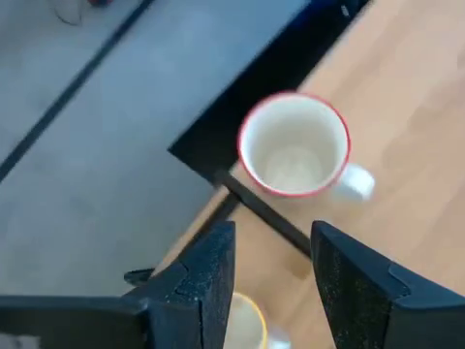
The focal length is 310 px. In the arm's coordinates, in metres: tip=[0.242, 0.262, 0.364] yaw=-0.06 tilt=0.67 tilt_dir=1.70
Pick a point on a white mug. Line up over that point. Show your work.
White mug: pixel (294, 135)
Spot straight below the gripper: (289, 265)
Gap right in the image: about 0.013 m
Gap up in the image: about 0.096 m
Image right, in the arm's axes = (cos(yaw), sin(yaw)) = (cos(-0.06), sin(-0.06)) = (0.998, -0.060)
Image up, in the arm's axes = (-sin(yaw), cos(yaw)) = (0.060, 0.998)
Move = gap right * image right + gap up * image up = 0.013 * (0.998, -0.060) + 0.096 * (0.060, 0.998) = (0.019, 0.095) m
Goal = tip + move = (0.242, 0.262) + (0.019, 0.095) = (0.261, 0.357) m
Length of the move = sqrt(0.019^2 + 0.095^2) = 0.097 m
Lined up already (within 0.02 m)? 0.097 >= 0.02, so no
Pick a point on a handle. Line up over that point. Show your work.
Handle: pixel (357, 182)
Spot straight below the gripper: (289, 265)
Gap right in the image: about 0.059 m
Gap up in the image: about 0.055 m
Image right, in the arm's axes = (cos(yaw), sin(yaw)) = (cos(-0.06), sin(-0.06)) = (0.998, -0.060)
Image up, in the arm's axes = (-sin(yaw), cos(yaw)) = (0.060, 0.998)
Move = gap right * image right + gap up * image up = 0.059 * (0.998, -0.060) + 0.055 * (0.060, 0.998) = (0.062, 0.051) m
Goal = tip + move = (0.242, 0.262) + (0.062, 0.051) = (0.304, 0.313) m
Length of the move = sqrt(0.062^2 + 0.051^2) = 0.080 m
Lined up already (within 0.02 m)? 0.080 >= 0.02, so no
